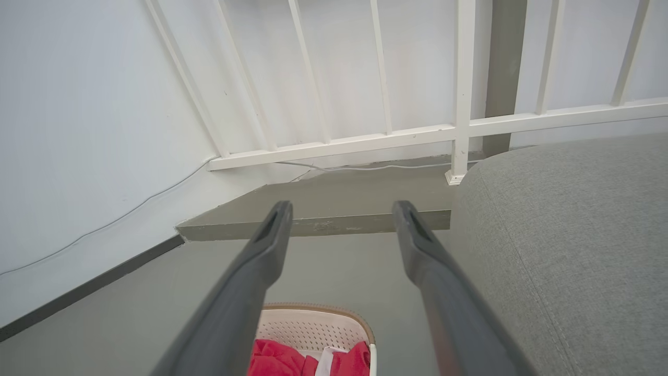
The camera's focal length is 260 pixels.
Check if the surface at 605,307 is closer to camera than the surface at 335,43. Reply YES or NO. YES
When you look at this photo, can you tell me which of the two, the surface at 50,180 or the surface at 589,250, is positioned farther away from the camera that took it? the surface at 50,180
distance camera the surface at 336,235 823 millimetres
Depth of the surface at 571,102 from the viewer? 696 millimetres
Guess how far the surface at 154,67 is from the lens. 751 millimetres
